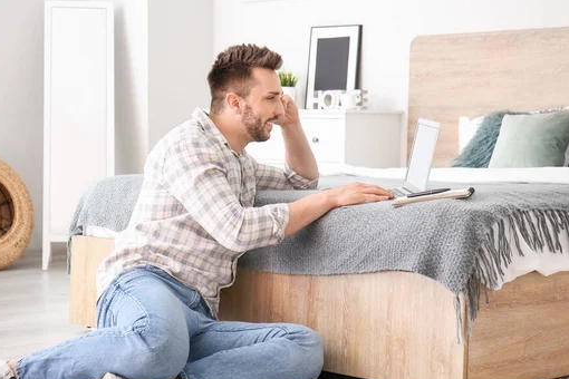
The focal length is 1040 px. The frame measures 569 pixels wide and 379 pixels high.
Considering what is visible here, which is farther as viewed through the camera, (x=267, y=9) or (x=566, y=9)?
(x=267, y=9)

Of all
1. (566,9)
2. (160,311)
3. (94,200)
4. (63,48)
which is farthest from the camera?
(63,48)

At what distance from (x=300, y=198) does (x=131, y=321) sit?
645mm

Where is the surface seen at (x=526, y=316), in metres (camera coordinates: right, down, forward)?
(0.61, 0.32, 2.66)

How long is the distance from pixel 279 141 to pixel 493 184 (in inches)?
75.0

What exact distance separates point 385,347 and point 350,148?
2382 millimetres

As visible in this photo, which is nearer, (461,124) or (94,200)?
(94,200)

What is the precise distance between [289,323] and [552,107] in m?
2.28

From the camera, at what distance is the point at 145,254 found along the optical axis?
8.74 ft

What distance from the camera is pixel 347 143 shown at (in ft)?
16.2

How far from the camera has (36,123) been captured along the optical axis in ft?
19.0

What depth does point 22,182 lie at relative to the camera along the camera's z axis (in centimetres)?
566

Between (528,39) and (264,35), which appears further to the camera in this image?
(264,35)

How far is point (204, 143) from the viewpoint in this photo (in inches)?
106

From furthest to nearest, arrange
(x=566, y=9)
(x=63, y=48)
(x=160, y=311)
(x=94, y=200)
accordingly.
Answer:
(x=63, y=48), (x=566, y=9), (x=94, y=200), (x=160, y=311)

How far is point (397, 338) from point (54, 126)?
3323mm

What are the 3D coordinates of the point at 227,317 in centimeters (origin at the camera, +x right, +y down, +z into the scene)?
(-17, 37, 304)

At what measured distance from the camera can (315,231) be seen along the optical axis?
2742 mm

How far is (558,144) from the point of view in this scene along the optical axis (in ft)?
12.8

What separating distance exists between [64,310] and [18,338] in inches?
23.1

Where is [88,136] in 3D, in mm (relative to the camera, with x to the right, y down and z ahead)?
(-1038, -281, 5521)

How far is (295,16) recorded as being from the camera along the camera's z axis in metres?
5.59

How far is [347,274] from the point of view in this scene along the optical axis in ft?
8.85
